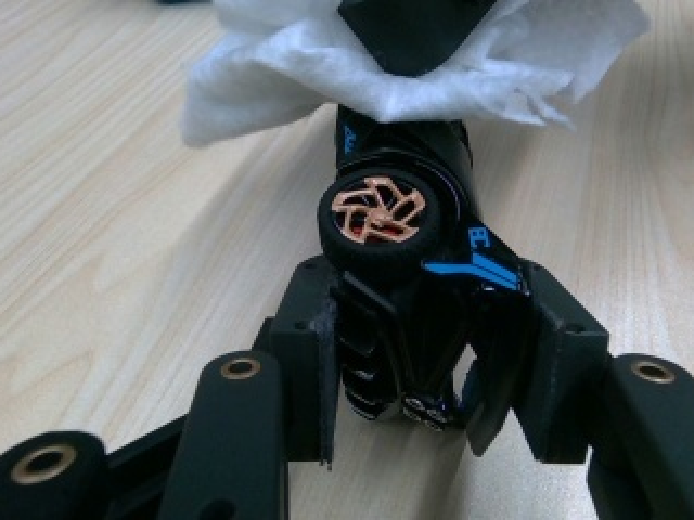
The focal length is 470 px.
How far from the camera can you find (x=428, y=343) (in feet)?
0.259

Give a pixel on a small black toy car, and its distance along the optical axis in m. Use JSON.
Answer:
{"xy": [404, 232], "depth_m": 0.070}

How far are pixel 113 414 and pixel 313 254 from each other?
7.5 centimetres

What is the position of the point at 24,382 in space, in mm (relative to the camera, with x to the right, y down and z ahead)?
(-93, 36, 142)

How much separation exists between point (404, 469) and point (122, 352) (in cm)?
9.0

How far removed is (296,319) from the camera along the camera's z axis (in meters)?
0.071

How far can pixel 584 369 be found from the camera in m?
0.067

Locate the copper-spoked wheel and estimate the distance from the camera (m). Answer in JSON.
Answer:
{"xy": [380, 213], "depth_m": 0.071}

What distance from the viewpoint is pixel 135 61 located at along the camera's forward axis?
241mm

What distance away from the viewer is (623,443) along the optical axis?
57 millimetres

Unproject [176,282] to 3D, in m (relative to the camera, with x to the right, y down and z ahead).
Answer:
(-0.056, 0.007, 0.159)

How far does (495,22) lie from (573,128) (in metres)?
0.109

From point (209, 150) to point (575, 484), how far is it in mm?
173

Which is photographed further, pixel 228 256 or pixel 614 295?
pixel 228 256

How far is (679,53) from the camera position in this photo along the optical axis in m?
0.215

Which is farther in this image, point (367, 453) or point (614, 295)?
point (614, 295)

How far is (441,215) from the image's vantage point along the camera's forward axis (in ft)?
0.238

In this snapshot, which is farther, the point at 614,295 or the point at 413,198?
the point at 614,295

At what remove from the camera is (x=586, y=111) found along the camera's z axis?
0.195 m
